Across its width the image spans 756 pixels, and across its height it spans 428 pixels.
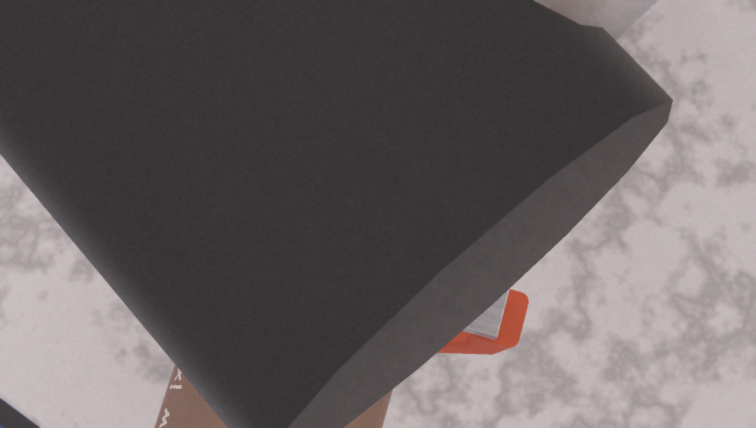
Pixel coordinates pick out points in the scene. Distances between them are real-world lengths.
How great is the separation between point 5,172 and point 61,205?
456mm

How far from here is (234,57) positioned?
205mm

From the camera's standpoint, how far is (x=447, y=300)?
22.8 centimetres

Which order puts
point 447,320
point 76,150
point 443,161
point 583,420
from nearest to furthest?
point 443,161, point 76,150, point 447,320, point 583,420

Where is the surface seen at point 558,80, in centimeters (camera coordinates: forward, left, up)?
(21.0, -2.8, 2.1)

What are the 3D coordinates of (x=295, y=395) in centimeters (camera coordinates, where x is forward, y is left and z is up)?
(20.9, 1.3, -2.8)

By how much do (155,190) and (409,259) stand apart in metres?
0.043

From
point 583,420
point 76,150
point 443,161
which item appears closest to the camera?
point 443,161

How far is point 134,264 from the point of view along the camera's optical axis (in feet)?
0.727

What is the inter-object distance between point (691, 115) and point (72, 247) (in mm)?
312

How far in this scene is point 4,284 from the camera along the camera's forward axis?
0.658 meters

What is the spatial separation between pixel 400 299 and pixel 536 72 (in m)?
0.042

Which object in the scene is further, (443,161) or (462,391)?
(462,391)

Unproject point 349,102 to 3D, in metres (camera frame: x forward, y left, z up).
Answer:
(0.202, 0.004, 0.017)

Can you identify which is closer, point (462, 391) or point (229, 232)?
point (229, 232)

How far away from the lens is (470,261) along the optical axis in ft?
0.690

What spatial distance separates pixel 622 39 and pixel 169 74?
1.673ft

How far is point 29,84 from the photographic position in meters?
0.222

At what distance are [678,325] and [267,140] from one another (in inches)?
18.93

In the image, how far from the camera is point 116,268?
231 mm

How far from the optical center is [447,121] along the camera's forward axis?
20.1cm

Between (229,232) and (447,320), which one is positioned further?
(447,320)

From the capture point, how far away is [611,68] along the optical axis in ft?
0.725
